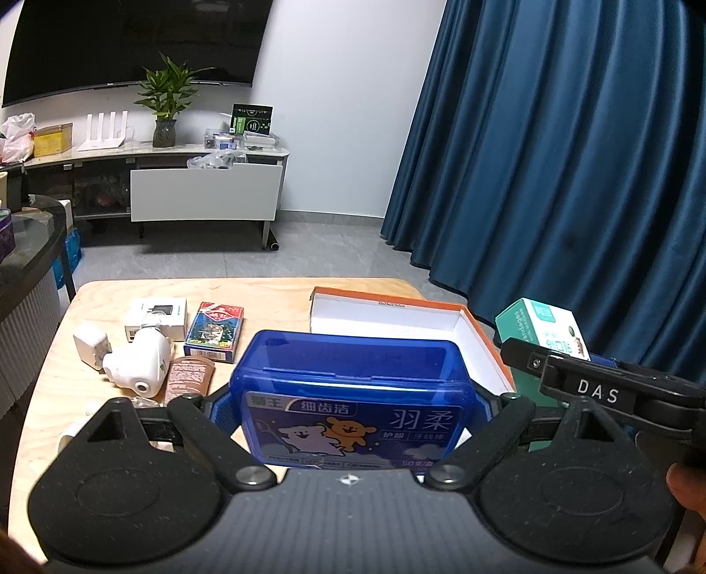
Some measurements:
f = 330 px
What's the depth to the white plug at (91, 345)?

About 248 mm from the camera.

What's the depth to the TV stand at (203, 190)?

About 1066 mm from the camera.

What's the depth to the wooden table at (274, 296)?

About 459 mm from the camera.

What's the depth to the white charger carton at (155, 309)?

About 335 mm from the camera.

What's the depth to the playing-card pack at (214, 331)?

About 341 mm from the camera.

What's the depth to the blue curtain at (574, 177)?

About 816 mm from the camera.

